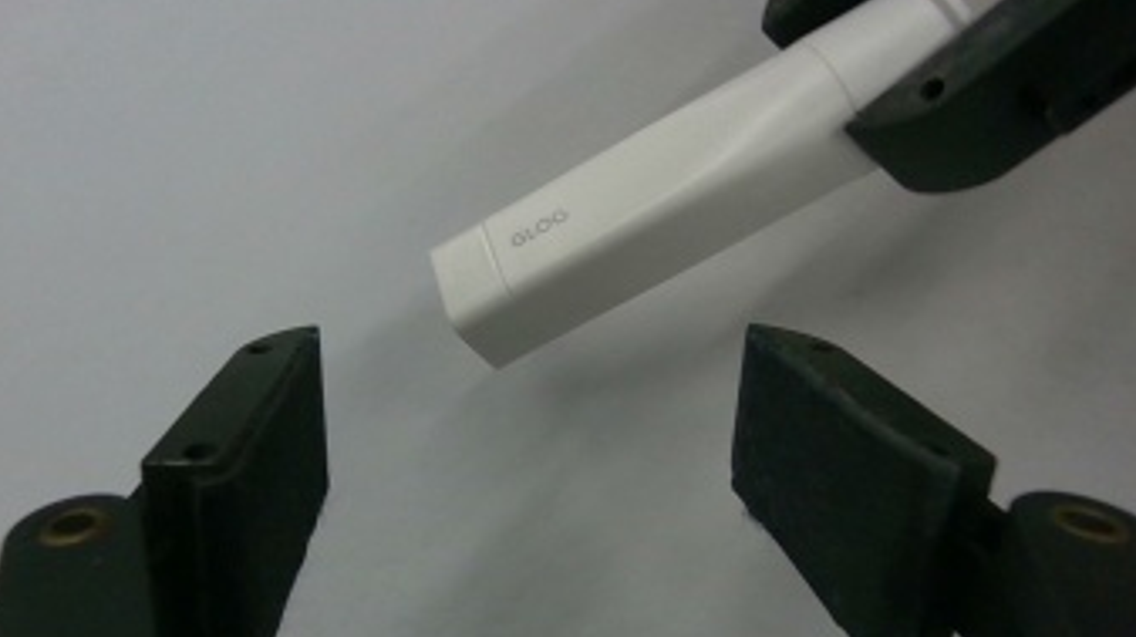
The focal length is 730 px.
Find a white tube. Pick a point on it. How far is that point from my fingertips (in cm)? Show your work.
Where the fingertips would meet: pixel (538, 375), depth ≈ 11.4 cm
White tube: pixel (750, 149), depth ≈ 11.4 cm
Ahead = object depth - fingertip depth = 11.4 - 11.4 = 0.0 cm
Right of the fingertips ≈ 3.3 cm
Down from the fingertips ≈ -3.5 cm
Straight-line distance = sqrt(ahead^2 + right^2 + down^2) = sqrt(0.0^2 + 3.3^2 + (-3.5)^2) = 4.8 cm
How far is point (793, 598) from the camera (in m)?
0.127
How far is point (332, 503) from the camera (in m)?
0.154
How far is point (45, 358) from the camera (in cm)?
18.9
